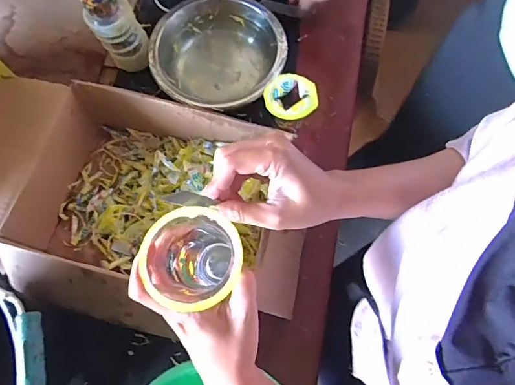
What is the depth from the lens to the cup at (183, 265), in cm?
33.9
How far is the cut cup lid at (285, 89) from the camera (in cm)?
58.0
